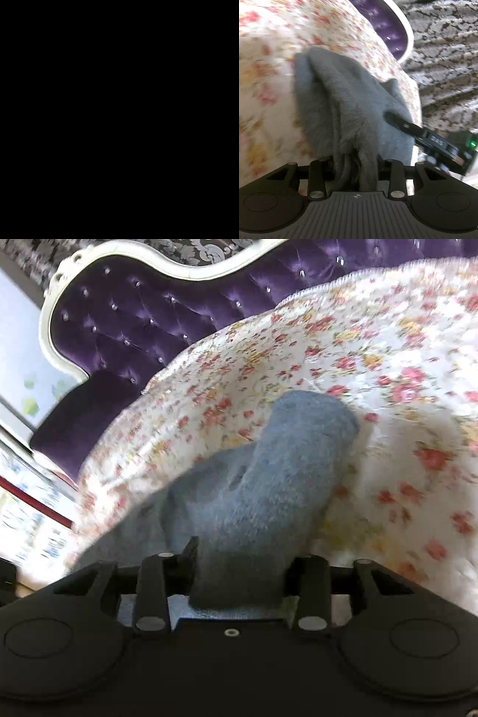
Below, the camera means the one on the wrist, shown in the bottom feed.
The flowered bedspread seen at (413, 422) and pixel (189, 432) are 29.6 cm apart.
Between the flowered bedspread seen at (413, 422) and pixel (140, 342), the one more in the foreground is the flowered bedspread seen at (413, 422).
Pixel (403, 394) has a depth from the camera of 20.1 cm.
